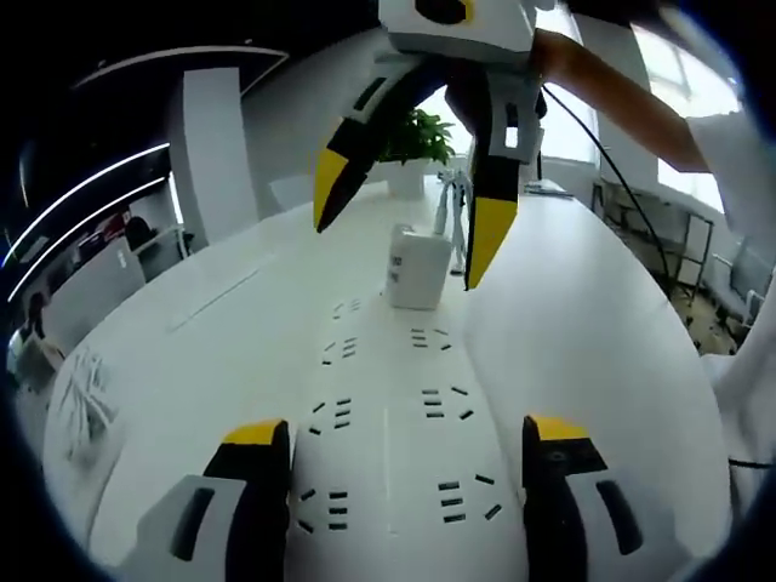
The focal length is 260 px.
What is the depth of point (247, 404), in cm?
14.9
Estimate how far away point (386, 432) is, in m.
0.10
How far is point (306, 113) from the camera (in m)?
2.14
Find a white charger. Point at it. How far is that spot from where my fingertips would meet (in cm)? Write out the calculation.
Where the fingertips would meet: at (394, 402), depth ≈ 12.4 cm
White charger: at (416, 264), depth ≈ 15.6 cm
Ahead = object depth - fingertip depth = 15.6 - 12.4 = 3.2 cm
Right of the fingertips ≈ 1.3 cm
Down from the fingertips ≈ -7.4 cm
Distance = sqrt(ahead^2 + right^2 + down^2) = sqrt(3.2^2 + 1.3^2 + (-7.4)^2) = 8.2 cm
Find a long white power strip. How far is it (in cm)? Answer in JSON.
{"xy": [388, 412], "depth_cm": 10.7}
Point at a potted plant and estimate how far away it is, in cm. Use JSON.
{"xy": [418, 133], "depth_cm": 69.3}
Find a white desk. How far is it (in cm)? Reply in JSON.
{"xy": [606, 352], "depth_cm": 14.6}
